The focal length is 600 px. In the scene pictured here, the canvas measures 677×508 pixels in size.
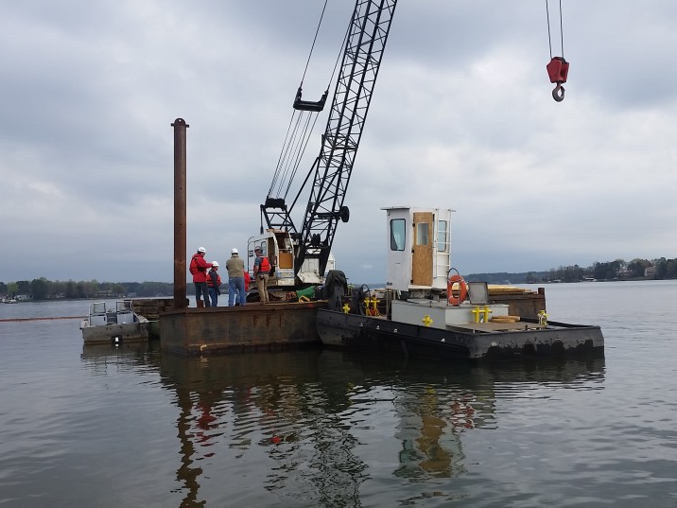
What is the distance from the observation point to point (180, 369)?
51.0ft

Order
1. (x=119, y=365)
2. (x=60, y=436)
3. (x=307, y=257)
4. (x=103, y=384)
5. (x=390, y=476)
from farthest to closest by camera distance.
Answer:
(x=307, y=257) → (x=119, y=365) → (x=103, y=384) → (x=60, y=436) → (x=390, y=476)

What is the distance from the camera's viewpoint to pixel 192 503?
5765mm

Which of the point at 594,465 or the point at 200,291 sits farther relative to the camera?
the point at 200,291

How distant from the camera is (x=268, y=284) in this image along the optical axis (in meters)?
23.9

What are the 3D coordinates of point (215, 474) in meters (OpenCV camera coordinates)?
(-1.39, 2.48, 6.68)

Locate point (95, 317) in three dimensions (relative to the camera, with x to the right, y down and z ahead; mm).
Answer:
(-10118, 2656, 24843)

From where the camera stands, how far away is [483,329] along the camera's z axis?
14.3m

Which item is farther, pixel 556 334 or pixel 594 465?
pixel 556 334

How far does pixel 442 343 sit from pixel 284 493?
859 cm

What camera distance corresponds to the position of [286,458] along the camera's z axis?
726cm

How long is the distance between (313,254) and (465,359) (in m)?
13.3

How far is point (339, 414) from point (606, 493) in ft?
15.2

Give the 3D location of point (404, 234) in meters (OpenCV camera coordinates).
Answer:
(2.03, -0.60, 18.40)

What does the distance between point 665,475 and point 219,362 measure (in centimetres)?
1238

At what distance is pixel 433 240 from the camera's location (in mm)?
18127

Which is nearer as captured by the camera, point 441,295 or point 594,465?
point 594,465

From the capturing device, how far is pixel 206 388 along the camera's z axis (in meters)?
12.5

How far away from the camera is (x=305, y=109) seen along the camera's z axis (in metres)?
28.2

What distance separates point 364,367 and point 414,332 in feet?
5.05

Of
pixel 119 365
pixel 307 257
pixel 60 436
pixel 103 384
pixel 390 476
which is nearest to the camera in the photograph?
pixel 390 476

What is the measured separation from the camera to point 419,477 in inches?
252

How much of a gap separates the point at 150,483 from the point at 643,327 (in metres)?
24.8
